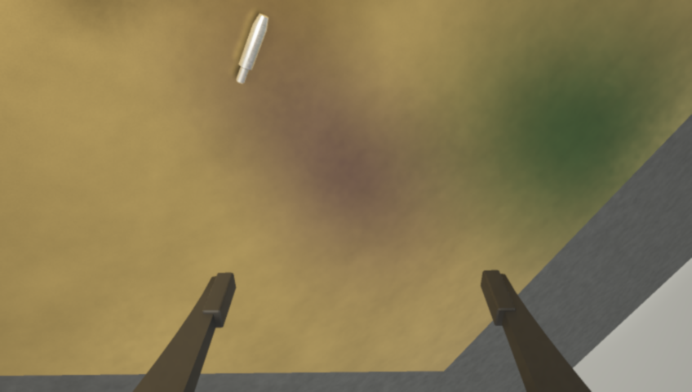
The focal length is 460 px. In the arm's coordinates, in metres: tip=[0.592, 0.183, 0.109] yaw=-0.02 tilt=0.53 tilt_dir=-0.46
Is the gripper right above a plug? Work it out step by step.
Plug: at (252, 46)
Spot straight below the gripper: (225, 83)
Error right in the picture ≈ 0.020 m
Error up in the picture ≈ 0.023 m
Picture right, in the arm's axes = (cos(yaw), sin(yaw)) = (cos(-0.02), sin(-0.02)) = (1.000, -0.020)
Picture up, in the arm's axes = (-sin(yaw), cos(yaw)) = (0.020, 1.000)
Move = error right · picture right + error up · picture up = 0.020 · (1.000, -0.020) + 0.023 · (0.020, 1.000) = (0.020, 0.023) m
Goal = tip + move = (0.592, 0.183) + (0.020, 0.023) = (0.612, 0.206) m
Length of the move = √(0.020² + 0.023²) = 0.030 m
Lined up (within 0.02 m)? 0.030 ≥ 0.02, so no
